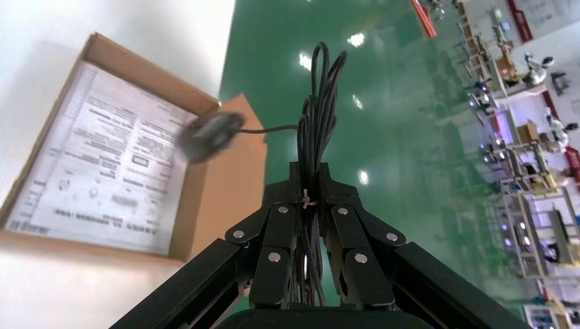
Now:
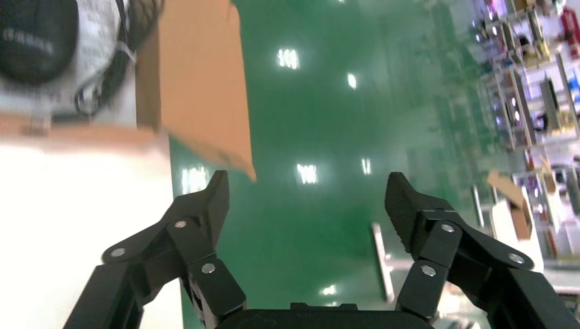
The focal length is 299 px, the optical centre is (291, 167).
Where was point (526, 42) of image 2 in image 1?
[533, 172]
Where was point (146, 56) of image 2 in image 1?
[190, 194]
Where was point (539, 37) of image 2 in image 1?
[544, 169]
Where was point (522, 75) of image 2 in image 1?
[530, 202]
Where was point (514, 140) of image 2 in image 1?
[525, 266]
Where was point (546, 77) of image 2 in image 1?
[554, 208]
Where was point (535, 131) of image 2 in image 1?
[546, 260]
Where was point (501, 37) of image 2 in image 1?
[508, 163]
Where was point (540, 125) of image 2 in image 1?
[552, 255]
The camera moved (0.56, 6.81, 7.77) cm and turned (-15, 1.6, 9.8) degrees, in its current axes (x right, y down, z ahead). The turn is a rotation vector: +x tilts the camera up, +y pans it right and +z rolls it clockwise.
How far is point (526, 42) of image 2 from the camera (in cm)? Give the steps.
Match in image 1: (533, 172)
Lens distortion: small
Corrected for the turn = (533, 172) rotated by (15, -1.6, -9.8) degrees = (521, 51)
Parallax in y = 51 − 42 = 9 px, too small to triangulate
Depth by eye ≈ 339.4 cm
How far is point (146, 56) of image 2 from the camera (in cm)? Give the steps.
Match in image 1: (190, 194)
Lens distortion: small
Corrected for the turn = (190, 194) rotated by (15, -1.6, -9.8) degrees = (180, 133)
Parallax in y = 133 − 56 = 77 px
Pixels from centre = 133 − 167 = -34 px
Depth = (focal length × move down − pixels from centre × move ahead) ÷ parallax = (299 × 6.81 − (-34) × 7.77) ÷ 77 = (2036.19 − (-264.18)) ÷ 77 = 2300.37 ÷ 77 = 29.9 cm
